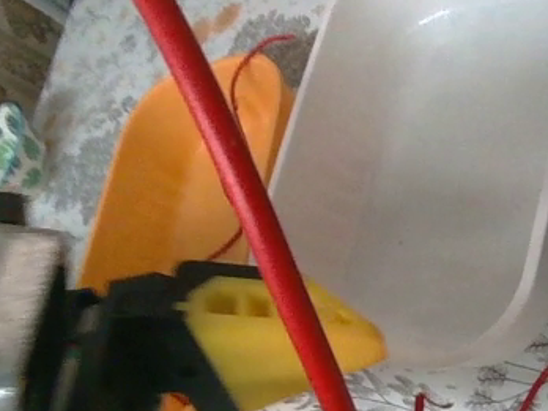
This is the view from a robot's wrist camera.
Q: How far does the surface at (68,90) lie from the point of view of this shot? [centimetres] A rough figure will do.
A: The scene depth at the surface at (68,90) is 74 cm.
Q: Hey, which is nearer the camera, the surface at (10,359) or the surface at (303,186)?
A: Of the surface at (10,359) and the surface at (303,186), nearest the camera position is the surface at (10,359).
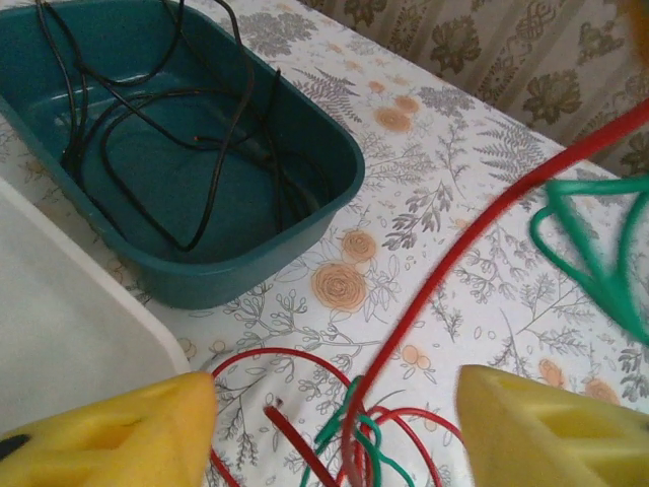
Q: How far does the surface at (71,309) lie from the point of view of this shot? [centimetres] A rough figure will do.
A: The scene depth at the surface at (71,309) is 21 cm.
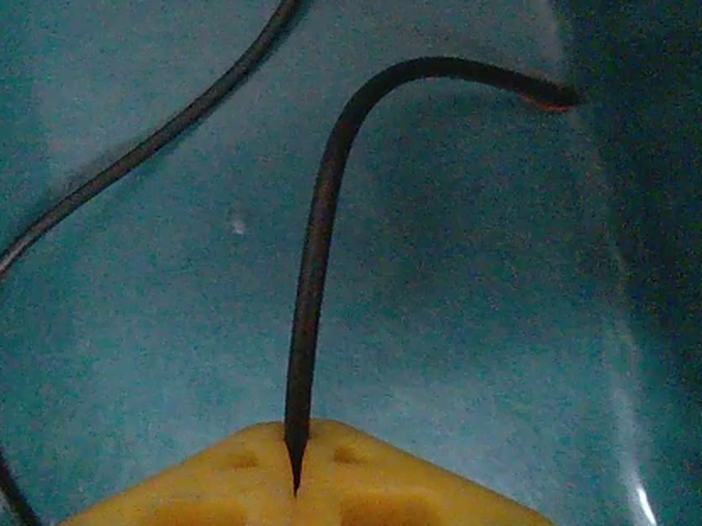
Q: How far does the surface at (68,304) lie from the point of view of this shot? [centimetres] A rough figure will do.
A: The scene depth at the surface at (68,304) is 14 cm.
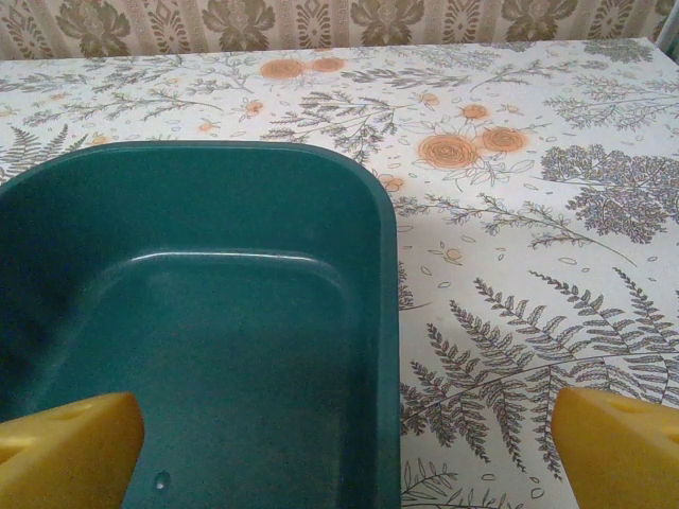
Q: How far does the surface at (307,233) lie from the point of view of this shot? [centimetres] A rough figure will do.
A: The scene depth at the surface at (307,233) is 20 cm.
